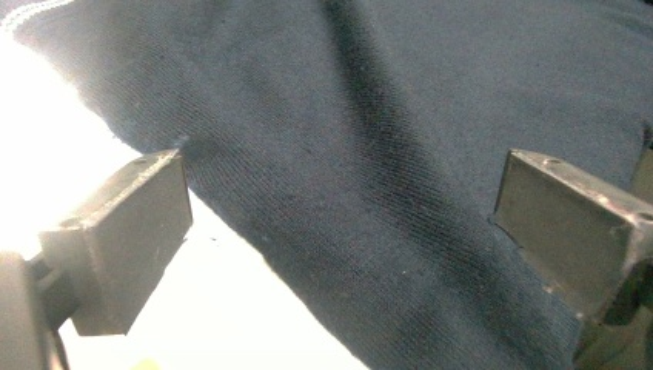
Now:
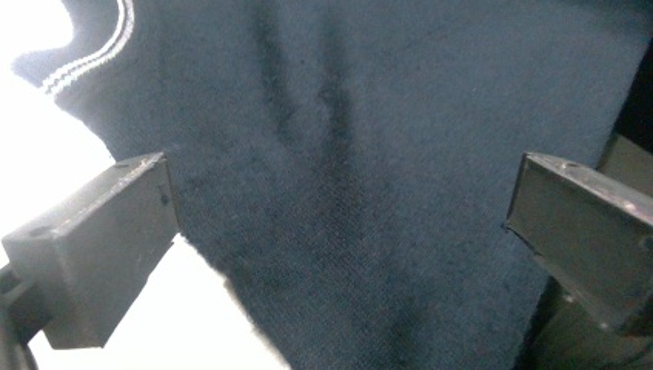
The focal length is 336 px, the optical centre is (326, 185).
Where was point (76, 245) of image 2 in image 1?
on the gripper
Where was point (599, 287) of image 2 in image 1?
on the gripper
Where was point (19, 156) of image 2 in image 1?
out of view
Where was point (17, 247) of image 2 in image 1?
on the gripper
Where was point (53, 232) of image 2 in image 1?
on the gripper
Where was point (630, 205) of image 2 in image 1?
on the gripper
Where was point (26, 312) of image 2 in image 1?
on the gripper
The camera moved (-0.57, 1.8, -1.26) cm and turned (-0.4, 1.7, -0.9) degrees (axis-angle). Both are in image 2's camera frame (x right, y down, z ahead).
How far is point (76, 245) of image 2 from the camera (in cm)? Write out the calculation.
Match in image 1: it moves with the camera, so can't triangulate
Depth ≈ 5.4 cm
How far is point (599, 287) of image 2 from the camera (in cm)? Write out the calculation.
Match in image 1: it moves with the camera, so can't triangulate
Depth ≈ 6.2 cm
